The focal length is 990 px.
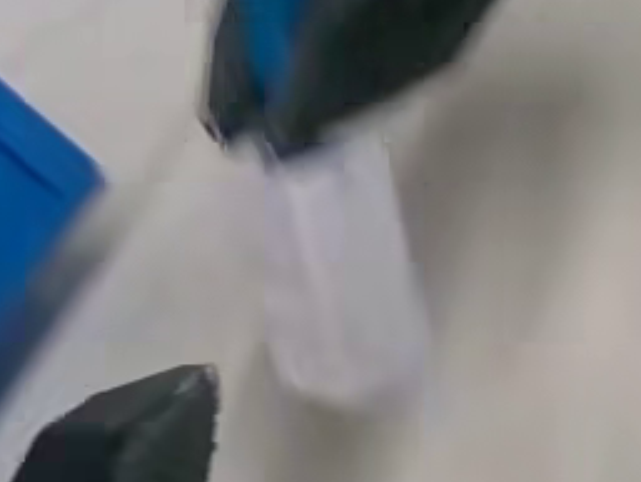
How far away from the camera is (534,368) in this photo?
0.773 feet

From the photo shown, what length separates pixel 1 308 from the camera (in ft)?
0.754

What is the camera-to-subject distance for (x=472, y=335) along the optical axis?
24.7 centimetres

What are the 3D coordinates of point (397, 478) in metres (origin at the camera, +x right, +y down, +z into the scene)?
(0.017, 0.052, 0.214)

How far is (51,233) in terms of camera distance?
0.812 ft

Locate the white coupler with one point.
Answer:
(337,278)

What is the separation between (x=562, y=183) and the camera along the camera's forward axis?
29.4 centimetres

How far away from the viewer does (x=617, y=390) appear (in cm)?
22.6

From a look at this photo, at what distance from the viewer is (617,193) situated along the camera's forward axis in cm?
28.8

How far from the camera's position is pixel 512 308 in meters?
0.254
